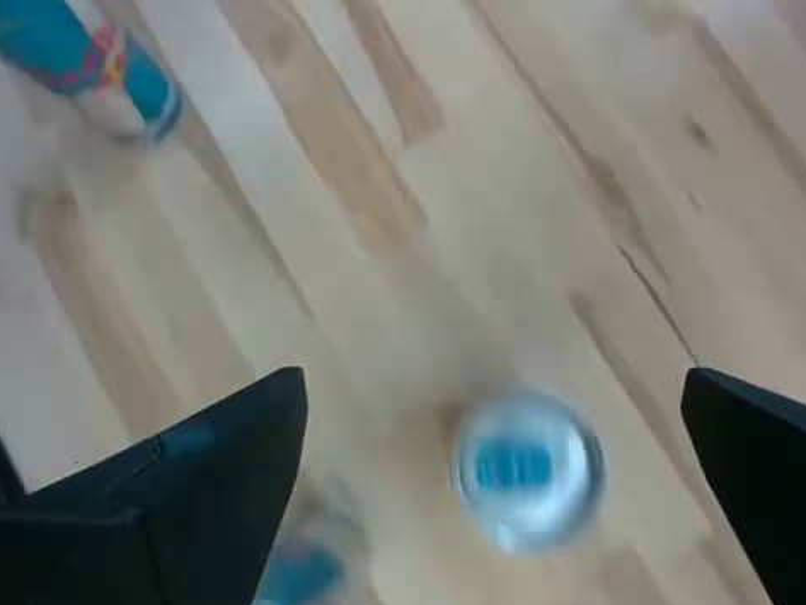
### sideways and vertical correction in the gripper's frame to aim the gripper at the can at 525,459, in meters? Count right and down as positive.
0.012, 0.059

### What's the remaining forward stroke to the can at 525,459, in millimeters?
62

